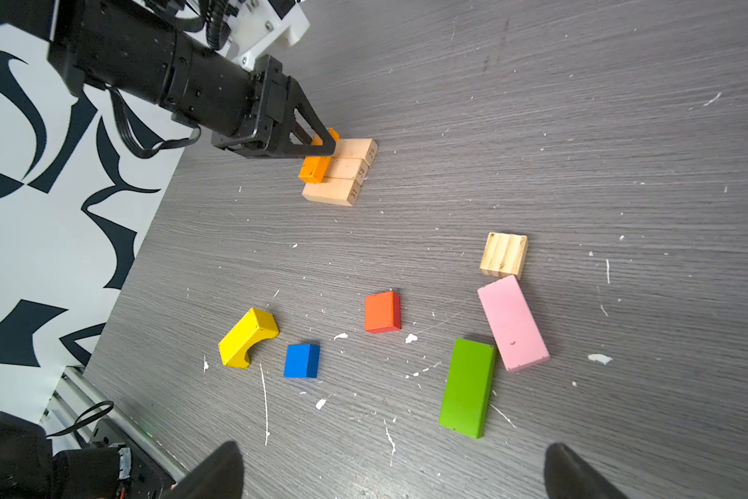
**If the robot clears objects from right to left in the image, which does it pick first, the yellow arch or the green block @ x=468, y=388?**
the green block

**With image x growing to the right, if the target is the pink block @ x=512, y=322 and the gripper is at the blue block @ x=301, y=360, is the error (target x minus gripper x) positive or negative?**
positive

**If a text caption were centered exactly between the blue block @ x=301, y=360 and the tan cube @ x=505, y=254, on which side of the caption would the blue block @ x=301, y=360 be: right or left?**
left

**Is the tan cube @ x=505, y=254 closer to the image's left edge than to its right edge?**
no

**To slide the yellow arch toward the pink block @ x=512, y=322, which way should I push it, right or left, from the camera's view?**
right

**To focus on the yellow arch instead of the pink block @ x=512, y=322, should a photographer set the lens farther or nearer?**
farther

